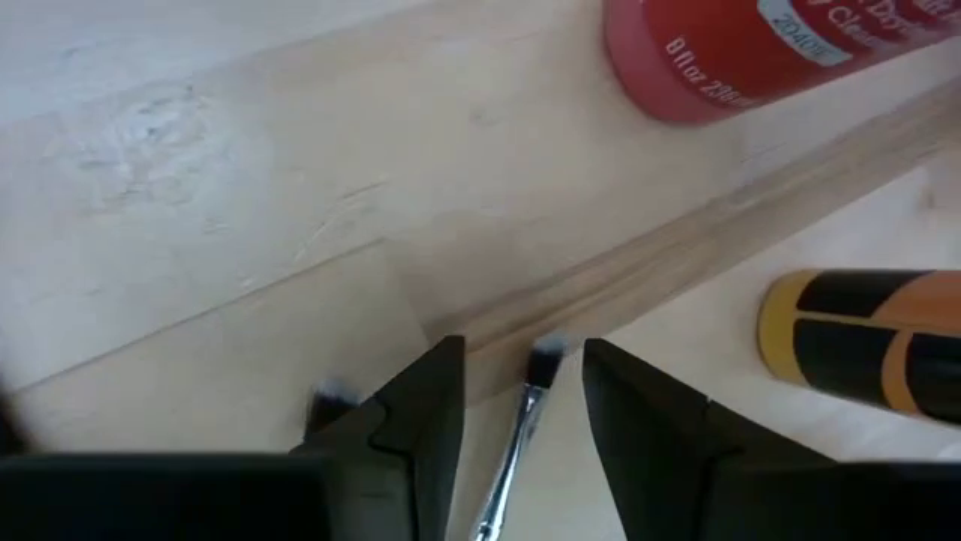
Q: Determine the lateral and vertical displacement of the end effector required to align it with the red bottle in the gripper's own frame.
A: 35 mm to the right, then 62 mm up.
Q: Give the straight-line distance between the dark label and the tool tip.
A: About 74 mm.
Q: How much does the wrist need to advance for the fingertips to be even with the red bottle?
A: About 5 mm.
